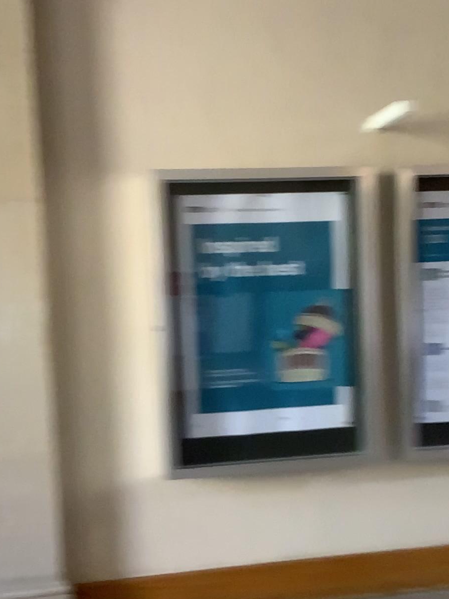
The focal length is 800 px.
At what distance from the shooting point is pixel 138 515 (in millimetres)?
3927

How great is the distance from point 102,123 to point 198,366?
125 cm

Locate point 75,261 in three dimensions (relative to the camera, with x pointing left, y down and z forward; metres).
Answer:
(0.72, -0.18, 3.86)

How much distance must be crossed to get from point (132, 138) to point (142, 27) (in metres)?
0.53

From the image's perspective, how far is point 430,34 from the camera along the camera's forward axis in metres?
4.25

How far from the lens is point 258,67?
13.3 feet

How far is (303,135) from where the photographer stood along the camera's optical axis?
4.11m

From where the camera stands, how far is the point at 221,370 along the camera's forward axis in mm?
3936

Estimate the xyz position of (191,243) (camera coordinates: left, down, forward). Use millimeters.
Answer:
(160, -270, 3894)

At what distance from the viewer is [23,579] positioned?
366 centimetres

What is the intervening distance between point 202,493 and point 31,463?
0.88 metres

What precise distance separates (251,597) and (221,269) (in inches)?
65.9

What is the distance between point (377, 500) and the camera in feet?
13.8

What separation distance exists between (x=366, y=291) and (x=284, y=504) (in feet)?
3.88

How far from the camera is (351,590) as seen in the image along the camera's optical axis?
4.12 metres

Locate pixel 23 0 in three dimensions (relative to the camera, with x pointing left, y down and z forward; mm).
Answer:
(923, -1368, 3766)

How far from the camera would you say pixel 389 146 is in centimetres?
422
